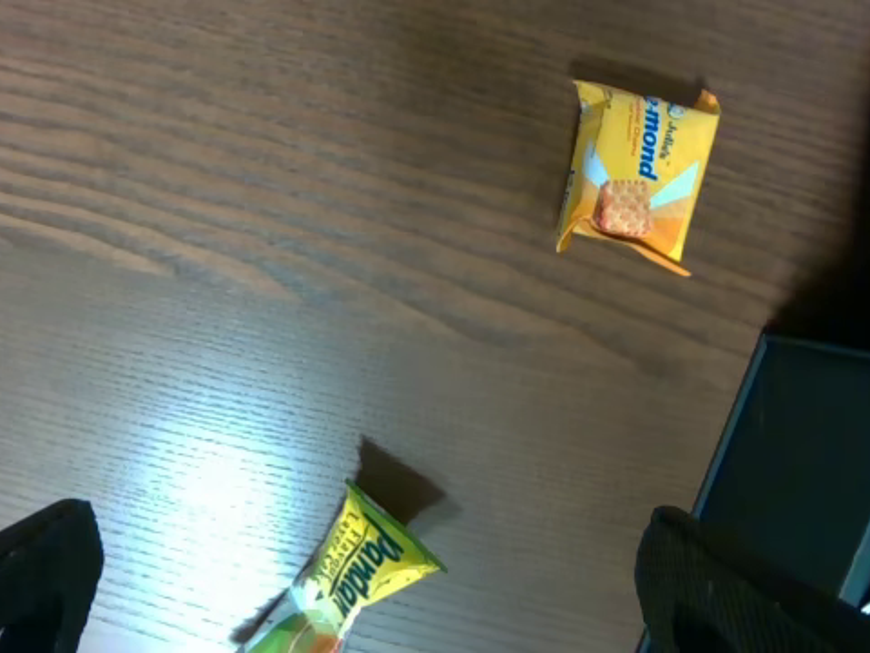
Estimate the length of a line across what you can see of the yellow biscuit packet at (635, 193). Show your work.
Actual span: about 5.9 cm
Edge pixels: (629, 246), (647, 97)
Span in pixels = sqrt((647 - 629)^2 + (246 - 97)^2) = 150 px
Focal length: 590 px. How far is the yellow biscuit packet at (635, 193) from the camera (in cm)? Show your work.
Distance from the camera = focal length * actual span / span in pixels = 590 * 5.9 / 150 = 23.2 cm
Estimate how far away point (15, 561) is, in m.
0.075
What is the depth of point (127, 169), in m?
0.260
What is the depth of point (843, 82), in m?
0.258
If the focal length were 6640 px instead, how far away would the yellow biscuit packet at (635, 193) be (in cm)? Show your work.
Distance from the camera = focal length * actual span / span in pixels = 6640 * 5.9 / 150 = 261.2 cm
